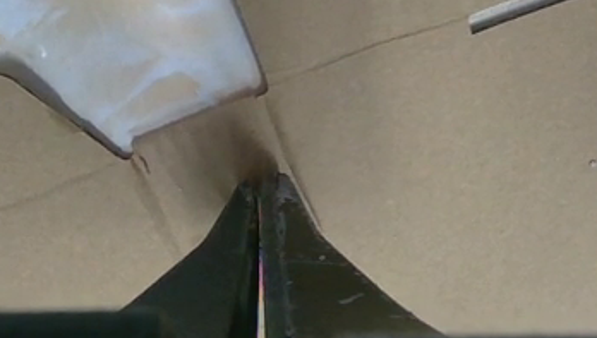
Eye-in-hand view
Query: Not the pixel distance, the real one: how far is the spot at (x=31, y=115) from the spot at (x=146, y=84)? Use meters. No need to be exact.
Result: roughly 0.02 meters
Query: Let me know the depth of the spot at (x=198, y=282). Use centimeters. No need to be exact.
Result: Its depth is about 9 centimeters.
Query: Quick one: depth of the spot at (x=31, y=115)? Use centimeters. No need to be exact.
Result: About 14 centimeters from the camera.
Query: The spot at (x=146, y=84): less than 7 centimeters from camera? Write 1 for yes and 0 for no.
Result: 0
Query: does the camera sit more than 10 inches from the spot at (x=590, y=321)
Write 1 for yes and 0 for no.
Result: 0
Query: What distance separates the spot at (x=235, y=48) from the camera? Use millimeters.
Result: I'd say 136 millimeters.
